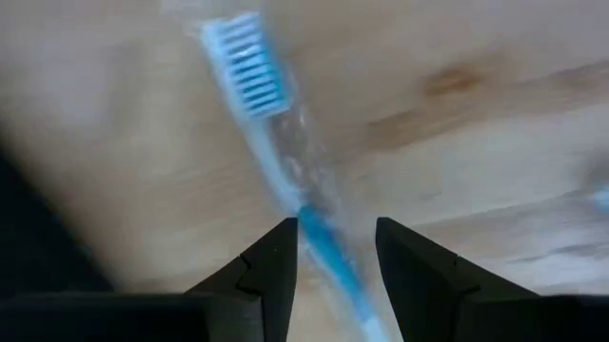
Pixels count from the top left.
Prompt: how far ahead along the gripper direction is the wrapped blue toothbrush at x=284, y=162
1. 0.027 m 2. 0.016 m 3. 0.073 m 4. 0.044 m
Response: 2. 0.016 m

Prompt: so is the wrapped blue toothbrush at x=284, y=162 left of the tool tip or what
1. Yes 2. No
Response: 1. Yes

